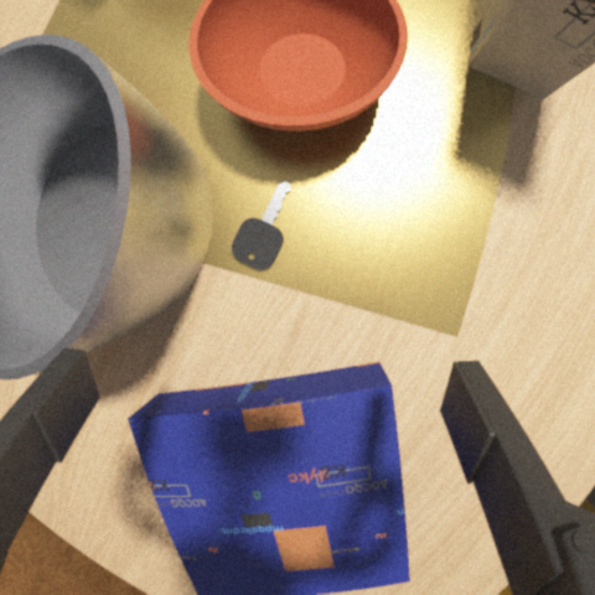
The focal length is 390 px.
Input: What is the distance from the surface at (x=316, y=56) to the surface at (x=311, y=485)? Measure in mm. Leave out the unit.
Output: 239
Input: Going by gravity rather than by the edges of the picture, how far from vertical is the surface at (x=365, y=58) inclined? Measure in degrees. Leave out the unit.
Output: 39
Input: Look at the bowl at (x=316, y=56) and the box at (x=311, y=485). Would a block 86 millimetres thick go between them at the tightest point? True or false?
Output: True.
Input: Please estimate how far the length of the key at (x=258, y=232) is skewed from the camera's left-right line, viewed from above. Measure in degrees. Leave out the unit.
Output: 64
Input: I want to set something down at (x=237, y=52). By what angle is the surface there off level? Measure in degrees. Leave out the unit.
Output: 52
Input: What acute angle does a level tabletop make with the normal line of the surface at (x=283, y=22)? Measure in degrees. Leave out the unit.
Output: 43
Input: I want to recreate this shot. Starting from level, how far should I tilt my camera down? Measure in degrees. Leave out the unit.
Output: 83
